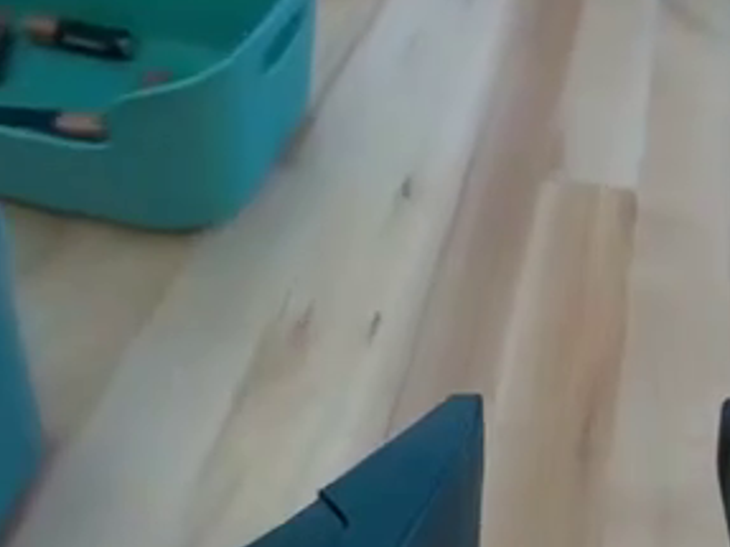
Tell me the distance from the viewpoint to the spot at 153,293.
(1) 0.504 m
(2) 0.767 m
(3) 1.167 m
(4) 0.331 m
4
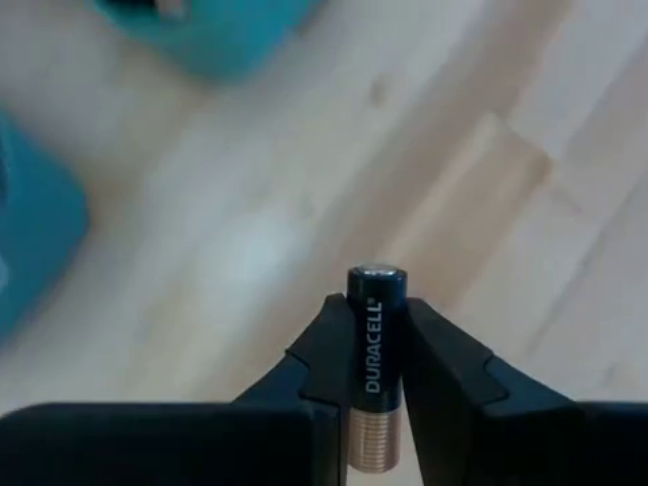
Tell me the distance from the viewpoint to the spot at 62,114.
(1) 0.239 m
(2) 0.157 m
1
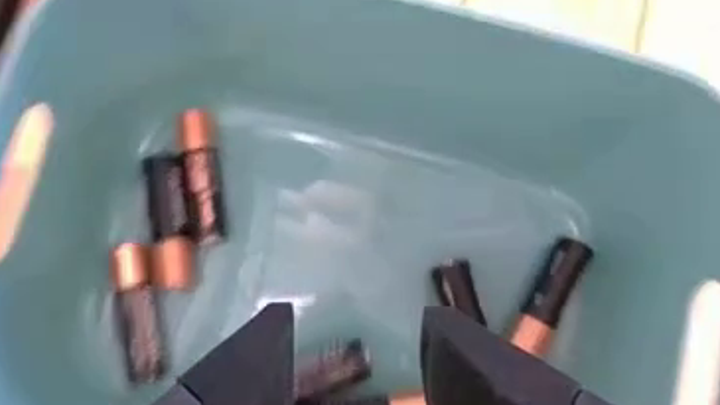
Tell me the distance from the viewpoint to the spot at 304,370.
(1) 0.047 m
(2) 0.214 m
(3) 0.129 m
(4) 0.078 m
2
